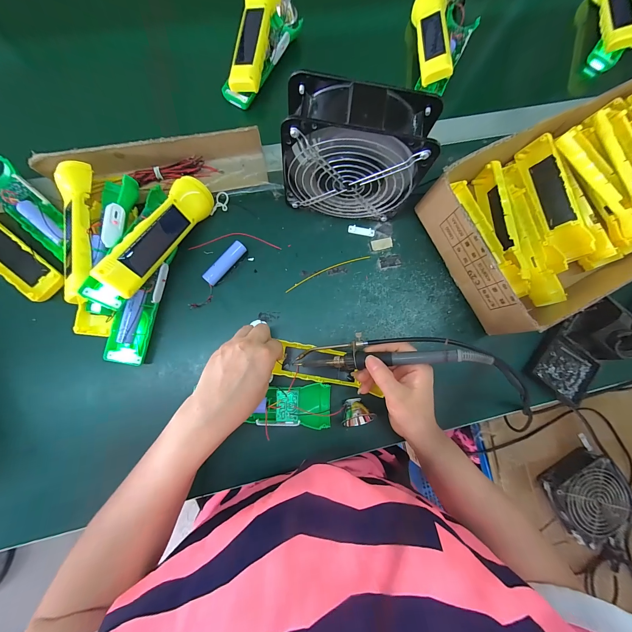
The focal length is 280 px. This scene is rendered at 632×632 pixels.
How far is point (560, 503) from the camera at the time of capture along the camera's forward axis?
0.504m

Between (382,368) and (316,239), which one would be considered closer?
(382,368)

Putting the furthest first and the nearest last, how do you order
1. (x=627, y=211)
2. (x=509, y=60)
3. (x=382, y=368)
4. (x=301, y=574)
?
(x=509, y=60)
(x=627, y=211)
(x=382, y=368)
(x=301, y=574)

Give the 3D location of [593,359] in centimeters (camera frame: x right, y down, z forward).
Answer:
(37.3, 5.9, 37.1)

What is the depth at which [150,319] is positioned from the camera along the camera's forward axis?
345mm

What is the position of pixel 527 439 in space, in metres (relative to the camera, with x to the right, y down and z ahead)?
(0.422, 0.246, 0.552)

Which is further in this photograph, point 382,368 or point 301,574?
point 382,368

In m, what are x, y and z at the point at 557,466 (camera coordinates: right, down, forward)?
(0.480, 0.299, 0.549)

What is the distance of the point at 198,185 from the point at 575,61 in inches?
28.46

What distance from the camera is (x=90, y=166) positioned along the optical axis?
0.333m

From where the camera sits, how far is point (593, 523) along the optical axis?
50.2cm

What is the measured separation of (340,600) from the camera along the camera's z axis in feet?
0.564

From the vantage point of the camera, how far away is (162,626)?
6.77 inches

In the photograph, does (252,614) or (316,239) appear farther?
(316,239)

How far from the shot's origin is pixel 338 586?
17.8 cm

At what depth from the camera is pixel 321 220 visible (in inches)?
15.40

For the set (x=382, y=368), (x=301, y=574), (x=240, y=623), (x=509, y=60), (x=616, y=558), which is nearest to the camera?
(x=240, y=623)

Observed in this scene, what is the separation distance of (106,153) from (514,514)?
2.026ft

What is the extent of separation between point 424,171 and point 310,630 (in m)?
0.373

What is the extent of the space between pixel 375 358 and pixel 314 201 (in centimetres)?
21.2

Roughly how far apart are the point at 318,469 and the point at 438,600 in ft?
0.408

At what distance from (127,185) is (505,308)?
0.464 meters

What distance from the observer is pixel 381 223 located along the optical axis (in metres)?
0.394
